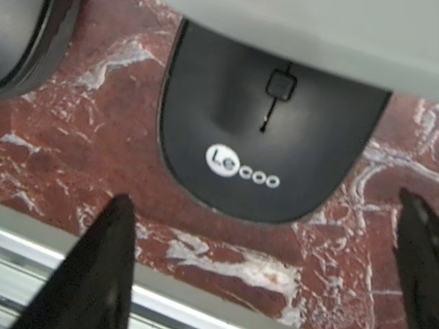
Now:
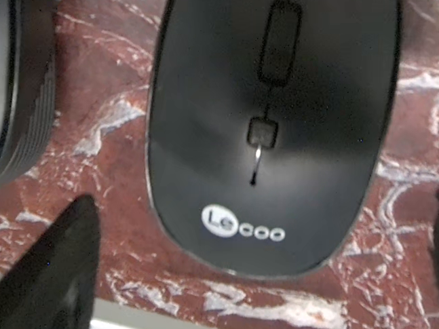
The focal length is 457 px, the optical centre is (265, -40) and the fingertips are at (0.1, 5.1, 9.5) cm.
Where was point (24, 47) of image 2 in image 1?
out of view
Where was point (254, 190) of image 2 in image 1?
[261, 136]
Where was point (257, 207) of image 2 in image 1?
[260, 152]
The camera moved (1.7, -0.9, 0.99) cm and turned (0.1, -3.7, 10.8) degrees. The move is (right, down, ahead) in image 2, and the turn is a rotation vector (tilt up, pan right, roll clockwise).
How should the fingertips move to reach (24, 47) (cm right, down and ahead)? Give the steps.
Same point in image 1: out of view, so can't triangulate
Estimated depth ≈ 11.5 cm
Right of the camera = (x − centre x) × depth / focal length = (24 − 265) × 11.5 / 457 = -6.1 cm
Down from the camera = (y − centre y) × depth / focal length = (47 − (-40)) × 11.5 / 457 = 2.2 cm
From the fingertips = (right, down, depth) − fingertips = (-6.1, 2.2, 11.5) − (0.1, 5.1, 9.5) = (-6.2, -2.9, 2.0) cm
Between the fingers? no
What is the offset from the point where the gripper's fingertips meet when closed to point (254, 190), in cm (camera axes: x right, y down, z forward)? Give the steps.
Same point in image 1: (261, 136)
Lens distortion: small
Without the rotation = (261, 136) rotated by (-0.1, 3.7, -10.8) degrees = (324, 132)
Shift in x = 324 − 254 = 70 px
Pixels from centre = 324 − 265 = 59 px
Depth = (focal length × move right − pixels from centre × move ahead) / shift = (457 × 1.7 − 59 × 0.99) / 70 = (776.9 − 58.41) / 70 = 718.49 / 70 = 10.3 cm
Right of the camera ≈ -0.3 cm
Down from the camera ≈ 4.8 cm
From the fingertips = (right, down, depth) − fingertips = (-0.3, 4.8, 10.3) − (0.1, 5.1, 9.5) = (-0.4, -0.3, 0.8) cm
Between the fingers? maybe
